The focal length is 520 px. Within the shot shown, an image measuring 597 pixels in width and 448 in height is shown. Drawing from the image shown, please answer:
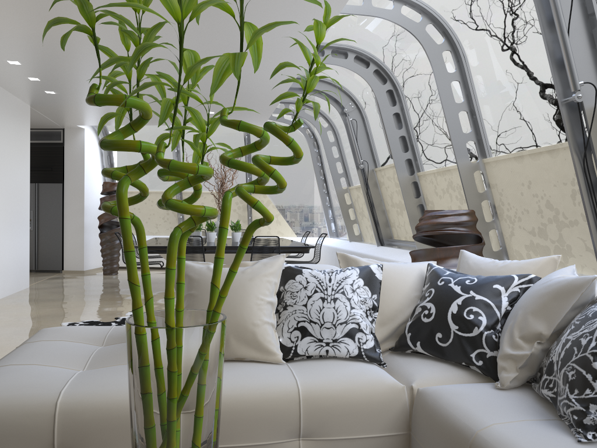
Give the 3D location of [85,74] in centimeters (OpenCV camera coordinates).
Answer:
(-264, -185, 642)

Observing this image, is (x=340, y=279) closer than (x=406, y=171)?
Yes

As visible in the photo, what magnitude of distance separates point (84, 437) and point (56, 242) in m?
9.41

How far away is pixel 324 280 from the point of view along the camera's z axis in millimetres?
2564

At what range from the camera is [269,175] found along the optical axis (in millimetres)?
937

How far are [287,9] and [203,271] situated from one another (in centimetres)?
274

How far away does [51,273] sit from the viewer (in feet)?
33.6

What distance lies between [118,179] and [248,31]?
17.4 inches

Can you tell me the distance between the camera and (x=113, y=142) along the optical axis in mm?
942

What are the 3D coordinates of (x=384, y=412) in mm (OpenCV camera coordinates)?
(352, 773, 2119)

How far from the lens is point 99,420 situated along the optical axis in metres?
1.92

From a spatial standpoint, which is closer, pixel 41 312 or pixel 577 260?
pixel 577 260

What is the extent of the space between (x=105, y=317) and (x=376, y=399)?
14.8 ft

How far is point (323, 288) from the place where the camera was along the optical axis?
8.28ft

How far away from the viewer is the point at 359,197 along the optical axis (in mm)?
9051

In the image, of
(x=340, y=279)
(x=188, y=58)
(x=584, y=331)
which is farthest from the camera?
(x=340, y=279)

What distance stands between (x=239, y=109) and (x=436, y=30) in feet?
14.0

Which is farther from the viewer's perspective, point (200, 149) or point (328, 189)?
point (328, 189)

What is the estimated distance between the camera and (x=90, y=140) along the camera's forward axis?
34.8 ft

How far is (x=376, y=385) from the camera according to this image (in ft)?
7.06

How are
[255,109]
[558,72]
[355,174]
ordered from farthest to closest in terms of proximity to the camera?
[355,174], [255,109], [558,72]

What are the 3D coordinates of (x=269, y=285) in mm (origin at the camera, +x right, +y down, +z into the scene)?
(-143, 299, 2517)

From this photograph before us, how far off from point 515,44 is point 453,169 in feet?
5.41
